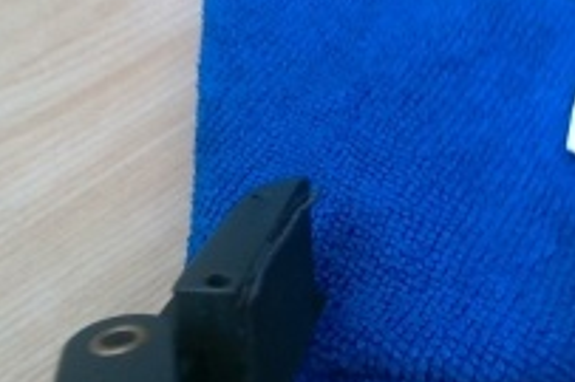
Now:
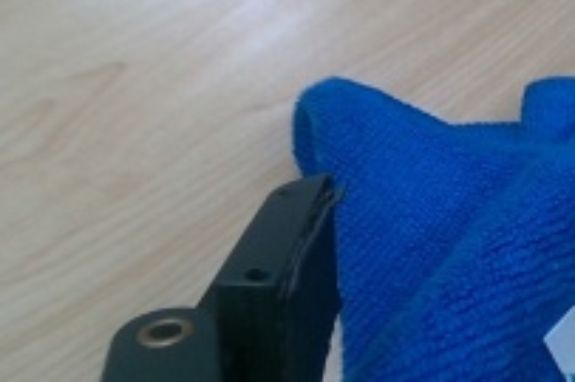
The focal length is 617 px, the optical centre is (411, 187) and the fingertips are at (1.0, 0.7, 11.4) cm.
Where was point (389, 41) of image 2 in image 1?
out of view
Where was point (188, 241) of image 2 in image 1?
[170, 51]
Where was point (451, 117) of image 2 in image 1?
out of view
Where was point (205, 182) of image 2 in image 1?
[190, 1]
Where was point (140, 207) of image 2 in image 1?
[126, 23]
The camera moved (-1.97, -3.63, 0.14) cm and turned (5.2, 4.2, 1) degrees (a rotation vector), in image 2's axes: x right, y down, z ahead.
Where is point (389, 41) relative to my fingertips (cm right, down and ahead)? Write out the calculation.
In image 1: out of view, so can't triangulate
Depth by eye ≈ 21.6 cm
Right of the camera = (x - centre x) × depth / focal length = (389 - 411) × 21.6 / 617 = -0.8 cm
Down from the camera = (y - centre y) × depth / focal length = (41 - 187) × 21.6 / 617 = -5.1 cm
Offset = (right, down, depth) - fingertips = (-0.8, -5.1, 21.6) - (1.0, 0.7, 11.4) = (-1.8, -5.8, 10.2) cm
Between the fingers? no
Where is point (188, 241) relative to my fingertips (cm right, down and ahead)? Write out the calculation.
In image 1: (170, 51)
Lens distortion: small
Corrected for the turn = (170, 51) rotated by (-5.2, -4.2, -1) degrees = (119, 110)
Parallax in y = 110 - 241 = -131 px
Pixels from centre = 110 - 187 = -77 px
Depth = (focal length × move down - pixels from centre × move ahead) / parallax = (617 × (-3.63) - (-77) × 0.14) / (-131) = (-2239.71 - (-10.78)) / (-131) = -2228.93 / (-131) = 17.0 cm
Right of the camera = (x - centre x) × depth / focal length = (188 - 411) × 17.0 / 617 = -6.1 cm
Down from the camera = (y - centre y) × depth / focal length = (241 - 187) × 17.0 / 617 = 1.5 cm
Offset = (right, down, depth) - fingertips = (-6.1, 1.5, 17.0) - (1.0, 0.7, 11.4) = (-7.1, 0.8, 5.6) cm
Between the fingers? no
